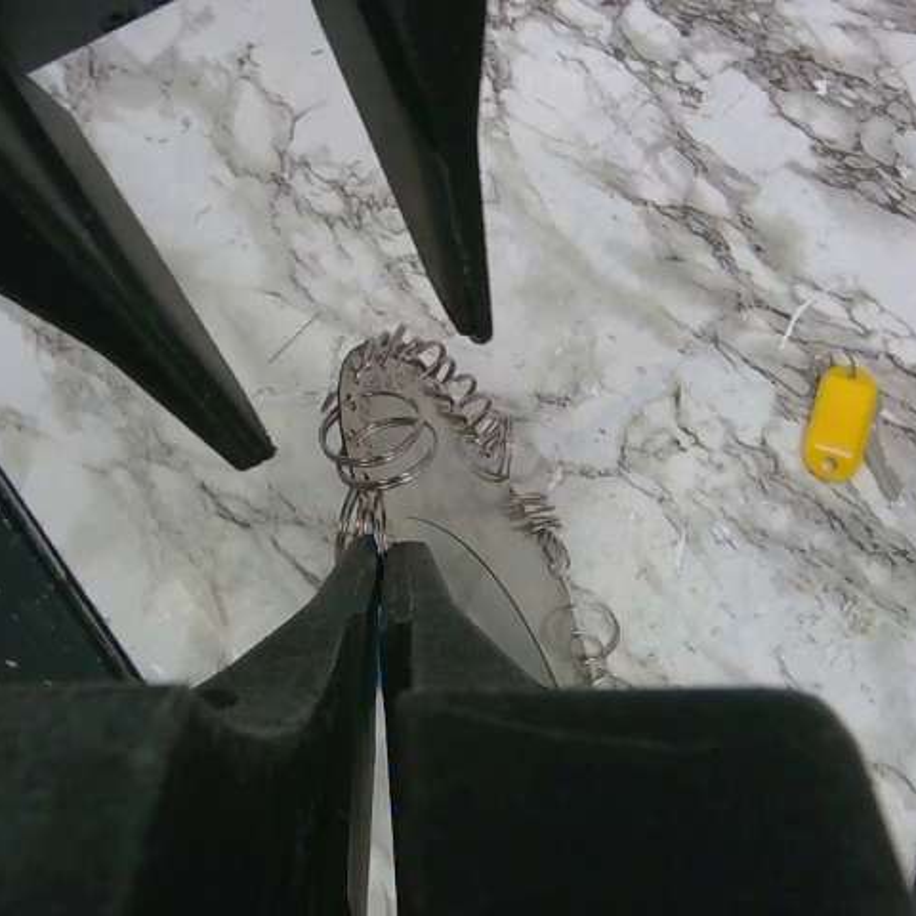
> If the image is split into two equal columns numbered 0 and 1 from the left, which holds the marble, column 1 or column 0?
column 1
> If the image is covered over from the top downward, is the marble hidden before the small yellow key seen at (848, 392)?
yes
> Which half of the frame is the worse place to drop a tool that must not touch the marble, right or left?
right
> Would the small yellow key seen at (848, 392) have to move rightward in the picture to reach its centre?
no
> After applying np.flipud to the image, which would appear lower, the small yellow key seen at (848, 392) or the marble?
the marble
